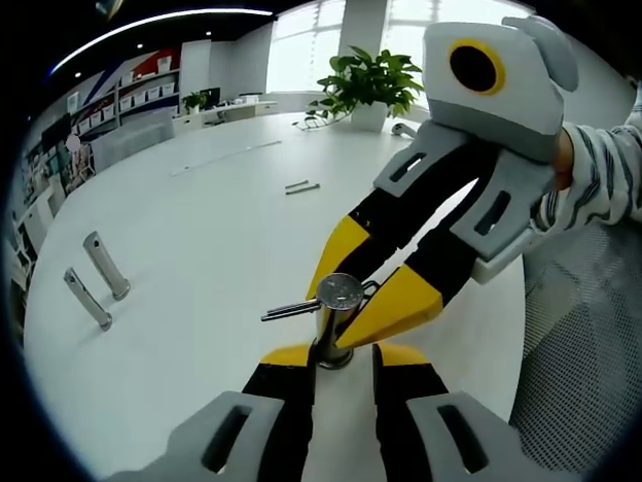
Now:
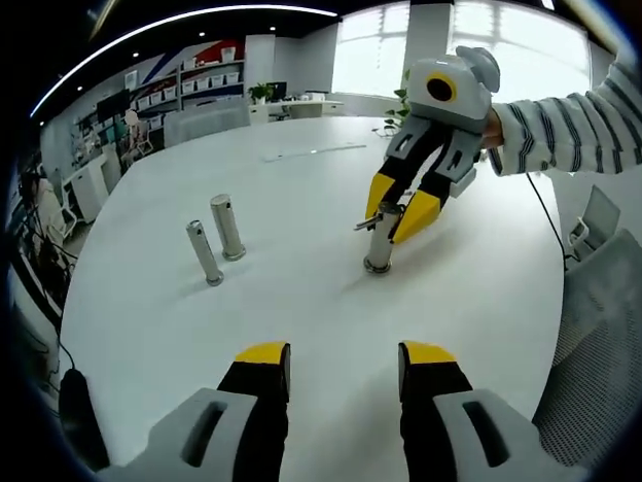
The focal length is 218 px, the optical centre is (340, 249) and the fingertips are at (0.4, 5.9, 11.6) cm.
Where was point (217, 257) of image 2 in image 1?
[104, 299]
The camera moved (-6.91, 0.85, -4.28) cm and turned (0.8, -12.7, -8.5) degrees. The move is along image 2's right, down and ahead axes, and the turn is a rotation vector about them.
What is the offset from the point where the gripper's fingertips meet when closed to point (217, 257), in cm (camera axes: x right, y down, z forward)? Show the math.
Match in image 1: (104, 299)
Lens distortion: too large to triangulate
Depth ≈ 20.5 cm
Right of the camera ≈ -13.0 cm
Down from the camera ≈ 0.8 cm
From the fingertips = (right, down, depth) - fingertips = (-13.0, 0.8, 20.5) - (0.4, 5.9, 11.6) = (-13.4, -5.1, 8.9) cm
Between the fingers? no
